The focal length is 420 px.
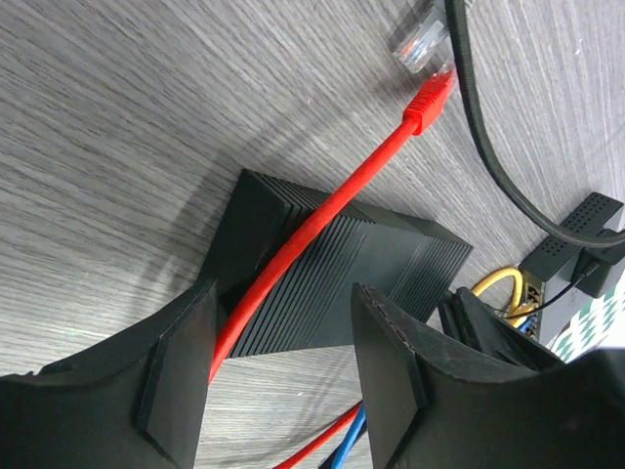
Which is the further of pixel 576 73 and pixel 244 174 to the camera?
pixel 576 73

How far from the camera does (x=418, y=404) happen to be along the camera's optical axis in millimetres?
69

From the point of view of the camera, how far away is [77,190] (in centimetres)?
12.0

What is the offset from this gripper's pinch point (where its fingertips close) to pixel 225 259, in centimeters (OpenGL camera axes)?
(-2.1, 1.0, -0.4)

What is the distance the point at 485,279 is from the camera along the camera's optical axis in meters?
0.33

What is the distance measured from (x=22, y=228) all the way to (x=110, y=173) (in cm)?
2.9

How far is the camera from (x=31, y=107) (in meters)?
0.10

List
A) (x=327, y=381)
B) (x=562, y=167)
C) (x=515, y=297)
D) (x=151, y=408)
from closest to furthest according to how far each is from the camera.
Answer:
(x=151, y=408), (x=327, y=381), (x=562, y=167), (x=515, y=297)

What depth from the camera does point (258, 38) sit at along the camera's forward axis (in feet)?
0.43

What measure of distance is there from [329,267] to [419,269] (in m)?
0.07

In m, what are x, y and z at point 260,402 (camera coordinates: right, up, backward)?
(-0.030, -0.095, -0.237)

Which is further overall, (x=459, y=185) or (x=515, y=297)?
(x=515, y=297)

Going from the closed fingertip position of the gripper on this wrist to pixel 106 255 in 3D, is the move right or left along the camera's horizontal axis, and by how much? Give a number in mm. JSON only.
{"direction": "left", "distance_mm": 57}

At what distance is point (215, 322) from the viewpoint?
137mm

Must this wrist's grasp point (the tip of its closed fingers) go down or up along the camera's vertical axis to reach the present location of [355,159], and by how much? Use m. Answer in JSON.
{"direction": "up", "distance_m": 0.051}

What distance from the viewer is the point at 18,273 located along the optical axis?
0.398ft

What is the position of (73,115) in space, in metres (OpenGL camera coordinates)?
(-0.064, 0.032, -0.110)

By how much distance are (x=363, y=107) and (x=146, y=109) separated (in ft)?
0.28

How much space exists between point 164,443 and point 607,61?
0.32 m

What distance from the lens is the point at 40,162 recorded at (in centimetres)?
11.0

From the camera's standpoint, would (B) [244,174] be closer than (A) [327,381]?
Yes

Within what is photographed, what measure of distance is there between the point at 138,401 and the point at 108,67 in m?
0.09

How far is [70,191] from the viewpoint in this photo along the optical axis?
0.12 meters

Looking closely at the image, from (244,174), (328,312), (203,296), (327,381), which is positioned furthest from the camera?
(327,381)

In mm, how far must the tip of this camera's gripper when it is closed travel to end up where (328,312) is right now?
35

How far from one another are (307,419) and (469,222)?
0.17m

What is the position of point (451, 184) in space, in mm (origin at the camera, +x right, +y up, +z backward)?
(77, 28, -238)
